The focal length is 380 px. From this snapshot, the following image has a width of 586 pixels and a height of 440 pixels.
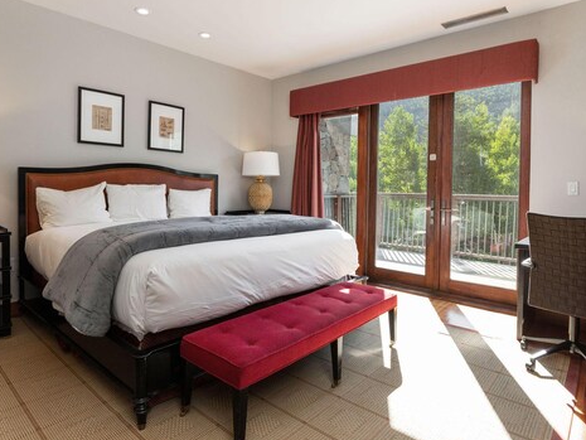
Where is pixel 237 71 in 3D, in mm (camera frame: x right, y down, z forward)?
(-736, -1973, 4942)

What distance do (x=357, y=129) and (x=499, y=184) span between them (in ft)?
5.48

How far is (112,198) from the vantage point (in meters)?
3.59

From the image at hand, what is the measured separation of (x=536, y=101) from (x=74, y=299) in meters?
3.78

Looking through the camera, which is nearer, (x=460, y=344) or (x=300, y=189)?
(x=460, y=344)

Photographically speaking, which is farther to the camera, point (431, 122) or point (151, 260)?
point (431, 122)

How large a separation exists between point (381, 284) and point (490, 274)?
45.5 inches

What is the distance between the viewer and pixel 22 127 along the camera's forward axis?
324 cm

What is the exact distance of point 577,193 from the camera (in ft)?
10.3

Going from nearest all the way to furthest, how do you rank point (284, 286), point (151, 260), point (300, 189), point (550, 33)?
point (151, 260), point (284, 286), point (550, 33), point (300, 189)

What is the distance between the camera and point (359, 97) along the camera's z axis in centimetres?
429

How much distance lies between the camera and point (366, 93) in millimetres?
4228

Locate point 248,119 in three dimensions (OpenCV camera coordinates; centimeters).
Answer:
(-60, -138, 512)

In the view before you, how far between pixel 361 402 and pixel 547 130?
2.77 meters

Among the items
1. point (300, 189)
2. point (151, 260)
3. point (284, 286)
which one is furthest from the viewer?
point (300, 189)

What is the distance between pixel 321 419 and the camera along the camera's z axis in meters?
1.93

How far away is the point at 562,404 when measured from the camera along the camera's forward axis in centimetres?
209

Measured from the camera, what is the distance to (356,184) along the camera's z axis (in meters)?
4.57

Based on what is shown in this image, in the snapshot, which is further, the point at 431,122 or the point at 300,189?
the point at 300,189

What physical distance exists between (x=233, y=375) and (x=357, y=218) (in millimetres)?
3202

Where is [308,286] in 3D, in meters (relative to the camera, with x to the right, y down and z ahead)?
(0.11, 0.47, 2.72)

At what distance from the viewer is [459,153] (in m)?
3.81

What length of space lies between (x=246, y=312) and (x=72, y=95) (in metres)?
2.76
